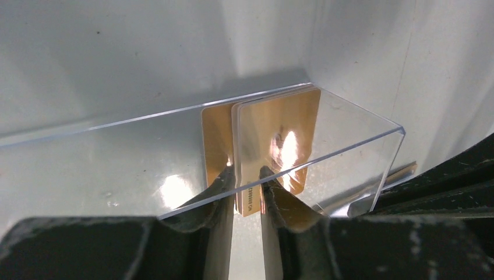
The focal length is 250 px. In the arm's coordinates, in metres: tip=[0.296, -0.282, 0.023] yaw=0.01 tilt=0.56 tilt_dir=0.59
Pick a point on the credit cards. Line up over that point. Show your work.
Credit cards: at (280, 133)
Going straight down, the gripper lands at: (242, 167)
Gap right in the image ≈ 0.026 m
Gap up in the image ≈ 0.017 m
Image right, in the arm's axes = (cos(yaw), sin(yaw)) = (cos(0.01), sin(0.01)) = (1.000, 0.010)
Image up, in the arm's axes = (-sin(yaw), cos(yaw)) = (-0.010, 1.000)
Move = gap right × image right + gap up × image up = 0.026 × (1.000, 0.010) + 0.017 × (-0.010, 1.000) = (0.026, 0.017) m
Target = tip + move = (0.296, -0.282) + (0.026, 0.017) = (0.322, -0.265) m
Distance to move = √(0.026² + 0.017²) = 0.031 m
Lined up to begin with (within 0.02 m)? 0.031 ≥ 0.02, so no
